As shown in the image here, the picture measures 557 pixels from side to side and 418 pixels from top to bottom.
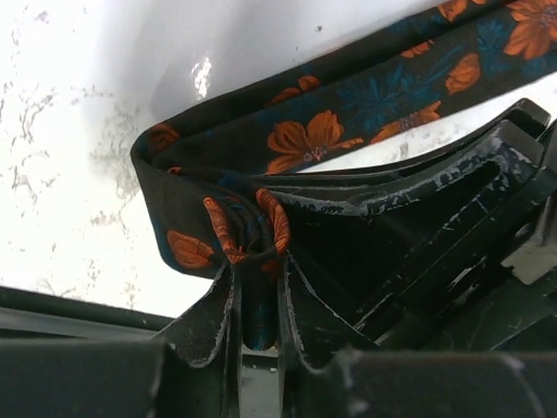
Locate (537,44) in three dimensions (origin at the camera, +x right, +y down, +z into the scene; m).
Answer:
(0.129, -0.082, 0.214)

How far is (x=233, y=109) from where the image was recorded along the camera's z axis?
184 millimetres

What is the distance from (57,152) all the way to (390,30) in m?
0.154

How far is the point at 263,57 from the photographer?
18.1 centimetres

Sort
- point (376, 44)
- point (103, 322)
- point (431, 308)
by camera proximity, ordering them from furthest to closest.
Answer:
point (103, 322) > point (376, 44) > point (431, 308)

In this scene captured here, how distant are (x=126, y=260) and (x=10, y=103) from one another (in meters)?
0.089

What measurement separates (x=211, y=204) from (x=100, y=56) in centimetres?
7.2

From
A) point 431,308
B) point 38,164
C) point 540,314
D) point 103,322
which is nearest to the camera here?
point 540,314

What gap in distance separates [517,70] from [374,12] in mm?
89

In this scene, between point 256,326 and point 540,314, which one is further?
point 256,326

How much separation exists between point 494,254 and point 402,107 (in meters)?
0.119

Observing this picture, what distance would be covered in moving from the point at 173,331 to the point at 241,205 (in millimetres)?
68

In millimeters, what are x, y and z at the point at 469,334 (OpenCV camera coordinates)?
(48, 32, 107)

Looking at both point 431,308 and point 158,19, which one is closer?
point 431,308

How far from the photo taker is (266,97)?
18.6 centimetres

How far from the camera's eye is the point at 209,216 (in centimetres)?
14.7

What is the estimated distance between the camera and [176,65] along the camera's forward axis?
0.556 ft

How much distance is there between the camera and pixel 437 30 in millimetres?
198

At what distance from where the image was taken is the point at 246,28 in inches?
6.77

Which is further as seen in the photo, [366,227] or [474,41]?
[474,41]

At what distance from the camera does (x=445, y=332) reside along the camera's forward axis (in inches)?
4.39

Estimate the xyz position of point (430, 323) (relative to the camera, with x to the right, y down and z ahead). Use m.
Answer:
(0.041, 0.031, 0.116)

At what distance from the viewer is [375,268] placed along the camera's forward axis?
13.1cm
